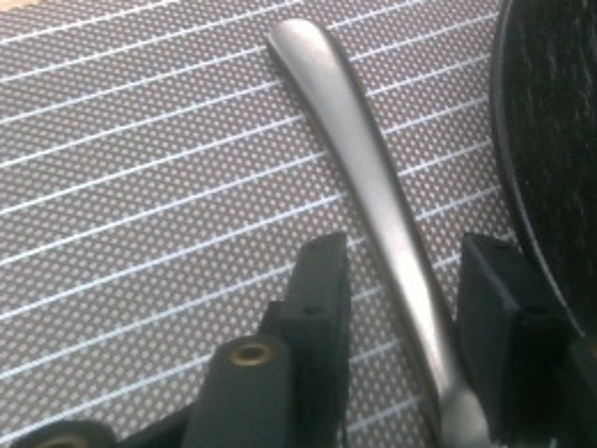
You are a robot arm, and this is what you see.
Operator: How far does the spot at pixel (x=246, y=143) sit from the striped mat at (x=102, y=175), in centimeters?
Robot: 3.6
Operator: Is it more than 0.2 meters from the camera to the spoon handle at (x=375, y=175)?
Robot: no
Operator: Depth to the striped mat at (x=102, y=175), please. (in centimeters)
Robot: 12.8
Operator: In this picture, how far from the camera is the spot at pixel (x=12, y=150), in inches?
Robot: 5.2
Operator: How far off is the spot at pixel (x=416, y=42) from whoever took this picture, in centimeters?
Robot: 14.0
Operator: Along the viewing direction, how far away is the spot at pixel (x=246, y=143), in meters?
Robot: 0.130
